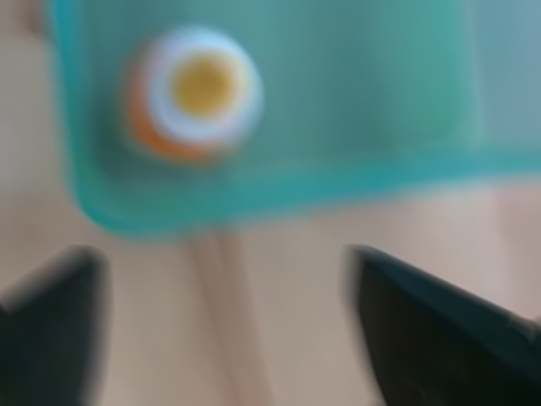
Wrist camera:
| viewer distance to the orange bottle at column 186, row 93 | 0.13 meters |
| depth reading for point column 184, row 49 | 0.14 meters |
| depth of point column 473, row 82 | 0.27 meters |
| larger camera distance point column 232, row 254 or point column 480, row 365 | point column 232, row 254 |
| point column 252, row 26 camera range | 0.24 meters |
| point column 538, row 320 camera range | 0.29 meters |
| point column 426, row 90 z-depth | 0.26 meters |
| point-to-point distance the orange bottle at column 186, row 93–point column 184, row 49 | 0.01 meters |
